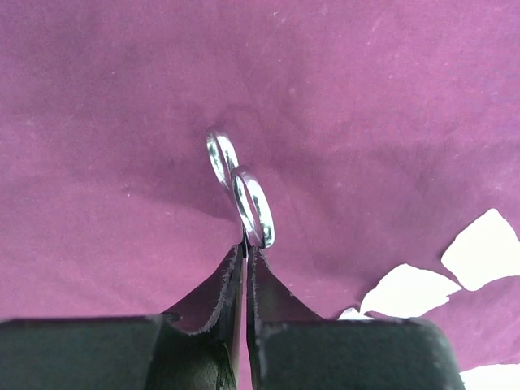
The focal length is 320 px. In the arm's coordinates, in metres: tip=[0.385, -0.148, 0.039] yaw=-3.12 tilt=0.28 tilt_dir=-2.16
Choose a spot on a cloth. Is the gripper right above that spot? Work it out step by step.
Cloth: pixel (370, 113)
Where the gripper would land: (242, 220)
Offset right in the picture: about 0.060 m
Offset up in the picture: about 0.055 m
Picture right, in the arm's axes = (cos(yaw), sin(yaw)) = (cos(-3.12), sin(-3.12)) = (-1.000, -0.022)
Picture up, in the arm's axes = (-sin(yaw), cos(yaw)) = (0.022, -1.000)
Move = offset right * picture right + offset up * picture up = 0.060 * (-1.000, -0.022) + 0.055 * (0.022, -1.000) = (-0.059, -0.056) m
Target = tip + move = (0.385, -0.148) + (-0.059, -0.056) = (0.326, -0.204) m
Length of the move = sqrt((-0.059)^2 + (-0.056)^2) = 0.081 m
Lined up (within 0.02 m)? 0.081 >= 0.02, so no
